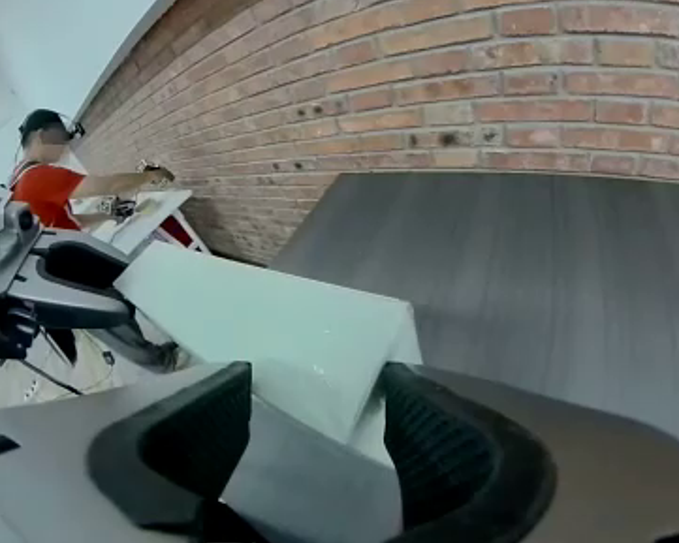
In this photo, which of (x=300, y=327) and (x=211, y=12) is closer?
(x=300, y=327)

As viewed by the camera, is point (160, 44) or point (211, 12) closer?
point (211, 12)

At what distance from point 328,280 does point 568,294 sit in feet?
1.413

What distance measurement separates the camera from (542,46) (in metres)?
0.361

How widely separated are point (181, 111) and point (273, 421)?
1182 mm

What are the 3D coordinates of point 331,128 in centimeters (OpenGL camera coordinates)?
(-1.8, 40.3, -73.7)

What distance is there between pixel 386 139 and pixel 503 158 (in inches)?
11.63

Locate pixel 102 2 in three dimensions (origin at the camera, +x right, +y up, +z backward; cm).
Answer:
(-76.0, 83.0, -47.7)

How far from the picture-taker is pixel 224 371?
3.52 inches

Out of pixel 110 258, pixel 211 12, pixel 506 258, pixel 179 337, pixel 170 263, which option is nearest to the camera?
pixel 179 337

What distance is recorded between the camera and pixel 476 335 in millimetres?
412

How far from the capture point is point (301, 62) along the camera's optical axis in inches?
23.80

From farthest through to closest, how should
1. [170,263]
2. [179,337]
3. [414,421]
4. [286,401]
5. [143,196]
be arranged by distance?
[143,196]
[170,263]
[179,337]
[286,401]
[414,421]

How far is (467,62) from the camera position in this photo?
0.454 m

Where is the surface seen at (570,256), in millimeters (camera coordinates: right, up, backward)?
(399, 13, -422)

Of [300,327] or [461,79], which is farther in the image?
[461,79]

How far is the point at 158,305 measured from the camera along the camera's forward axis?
166mm

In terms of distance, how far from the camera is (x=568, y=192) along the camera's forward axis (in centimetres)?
49.9

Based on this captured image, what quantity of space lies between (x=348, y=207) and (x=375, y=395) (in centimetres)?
65.6

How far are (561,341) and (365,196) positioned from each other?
0.543 meters

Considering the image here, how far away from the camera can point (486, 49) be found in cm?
41.7

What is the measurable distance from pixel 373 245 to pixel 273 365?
51.6 cm

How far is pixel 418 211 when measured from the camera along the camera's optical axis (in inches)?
24.59
